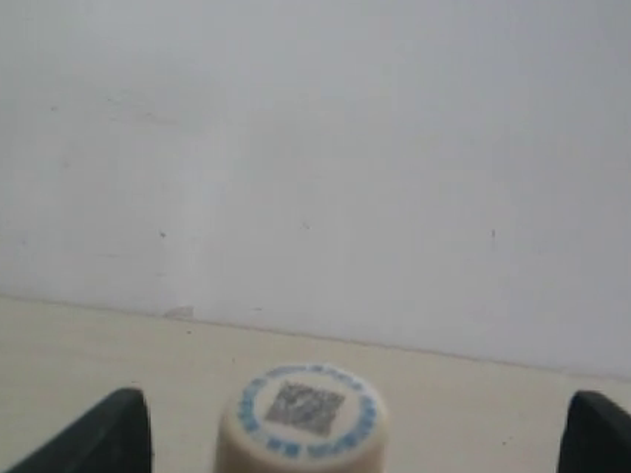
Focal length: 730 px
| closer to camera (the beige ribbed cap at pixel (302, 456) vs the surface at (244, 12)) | the beige ribbed cap at pixel (302, 456) |
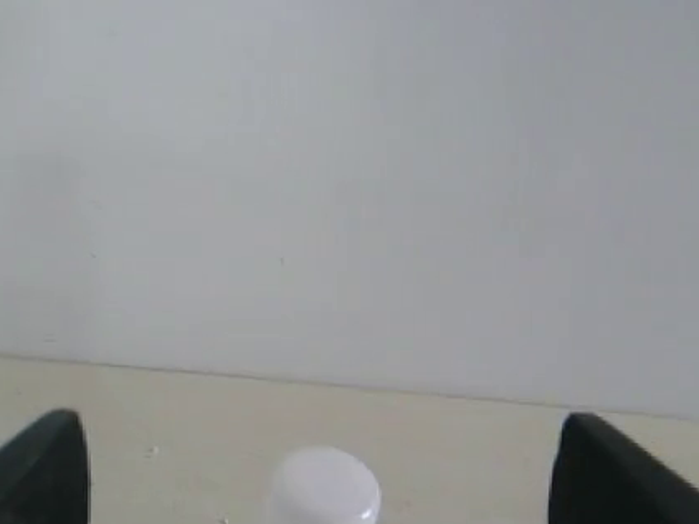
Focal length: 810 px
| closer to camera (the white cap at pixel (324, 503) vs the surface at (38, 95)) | the white cap at pixel (324, 503) |
